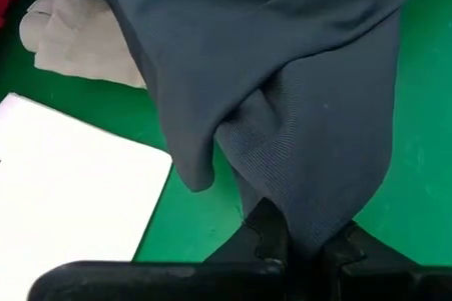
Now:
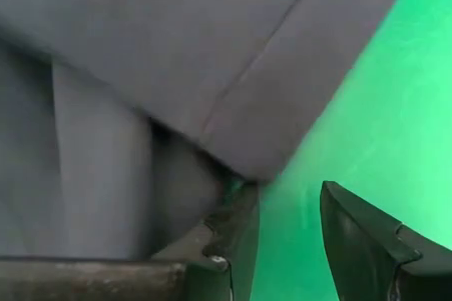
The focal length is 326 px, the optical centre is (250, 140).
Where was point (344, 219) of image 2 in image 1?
on the gripper
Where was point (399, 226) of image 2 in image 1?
on the gripper
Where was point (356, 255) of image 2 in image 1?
on the gripper
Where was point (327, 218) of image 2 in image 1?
on the gripper
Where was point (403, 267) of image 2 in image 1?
on the gripper
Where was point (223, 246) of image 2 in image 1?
on the gripper
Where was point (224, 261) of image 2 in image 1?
on the gripper
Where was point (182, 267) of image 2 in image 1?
on the gripper
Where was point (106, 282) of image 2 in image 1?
on the gripper
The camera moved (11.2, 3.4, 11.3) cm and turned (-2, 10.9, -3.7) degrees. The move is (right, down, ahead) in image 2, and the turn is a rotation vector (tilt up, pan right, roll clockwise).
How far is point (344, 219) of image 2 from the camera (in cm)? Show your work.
Match in image 1: it moves with the camera, so can't triangulate
Depth ≈ 8.1 cm
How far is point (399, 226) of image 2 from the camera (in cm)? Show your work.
Match in image 1: it moves with the camera, so can't triangulate
Depth ≈ 7.3 cm
